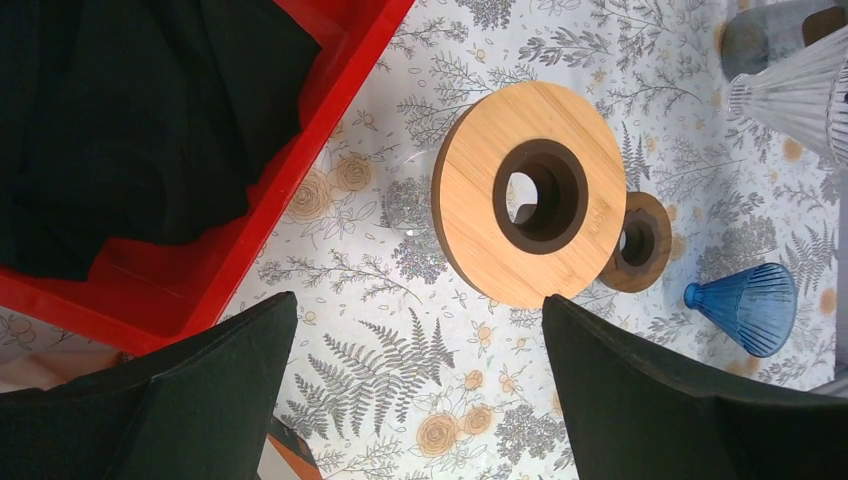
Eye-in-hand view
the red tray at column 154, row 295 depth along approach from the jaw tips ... 6.8 cm
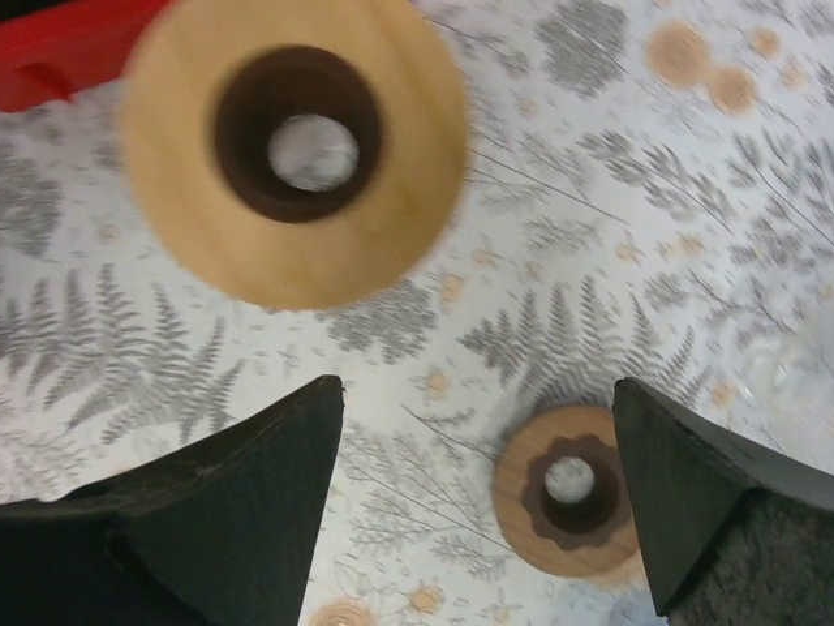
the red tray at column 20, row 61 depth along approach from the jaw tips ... 17.1 cm
